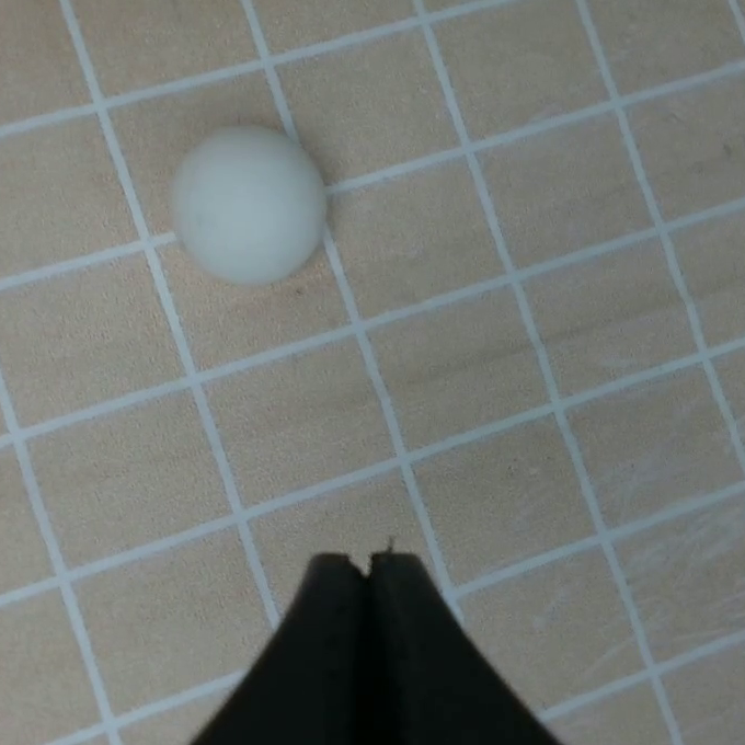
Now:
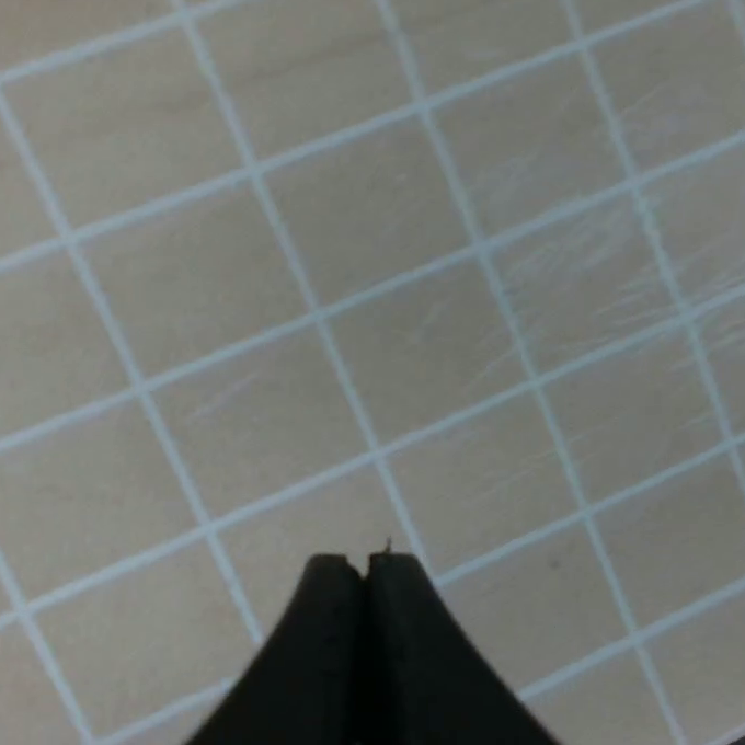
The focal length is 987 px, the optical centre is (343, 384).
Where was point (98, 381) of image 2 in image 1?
[252, 647]
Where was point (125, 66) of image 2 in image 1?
[300, 369]
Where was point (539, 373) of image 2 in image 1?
[656, 662]
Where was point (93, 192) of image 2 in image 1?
[264, 476]
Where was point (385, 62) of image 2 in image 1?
[525, 370]
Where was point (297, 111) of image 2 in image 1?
[445, 410]
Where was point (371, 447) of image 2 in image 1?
hidden
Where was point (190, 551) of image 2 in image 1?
out of view
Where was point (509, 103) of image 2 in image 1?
[636, 408]
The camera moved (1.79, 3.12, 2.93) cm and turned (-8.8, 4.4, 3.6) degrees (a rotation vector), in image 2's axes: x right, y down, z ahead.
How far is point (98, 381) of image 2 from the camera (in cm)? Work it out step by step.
Match in image 1: (252, 647)
Lens distortion: small
Without the rotation = (252, 647) rotated by (8.8, -4.4, -3.6) degrees = (190, 499)
Parallax in y = 499 - 381 = 118 px
Pixels from centre = 499 - 384 = 115 px
Depth = (focal length · move down - pixels from centre · move ahead) / parallax = (987 · 3.12 - 115 · 2.93) / 118 = (3079.44 - 336.95) / 118 = 2742.49 / 118 = 23.2 cm
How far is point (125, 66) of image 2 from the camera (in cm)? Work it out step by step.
Match in image 1: (300, 369)
Lens distortion: small
Without the rotation = (300, 369) rotated by (8.8, -4.4, -3.6) degrees = (217, 220)
Parallax in y = 220 - 66 = 154 px
Pixels from centre = 220 - 384 = -164 px
Depth = (focal length · move down - pixels from centre · move ahead) / parallax = (987 · 3.12 - (-164) · 2.93) / 154 = (3079.44 - (-480.52)) / 154 = 3559.96 / 154 = 23.1 cm
